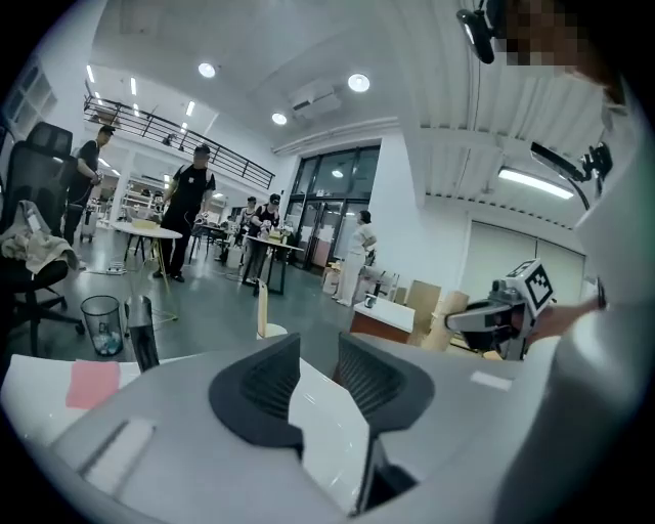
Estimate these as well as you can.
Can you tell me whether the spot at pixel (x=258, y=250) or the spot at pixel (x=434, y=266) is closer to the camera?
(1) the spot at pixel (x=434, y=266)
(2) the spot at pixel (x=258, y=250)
(2)

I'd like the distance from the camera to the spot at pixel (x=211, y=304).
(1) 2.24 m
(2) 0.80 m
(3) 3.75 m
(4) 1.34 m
(4)

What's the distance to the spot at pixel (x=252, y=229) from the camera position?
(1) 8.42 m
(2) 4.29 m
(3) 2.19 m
(3)

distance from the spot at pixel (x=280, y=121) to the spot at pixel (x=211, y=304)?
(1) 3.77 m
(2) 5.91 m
(2)

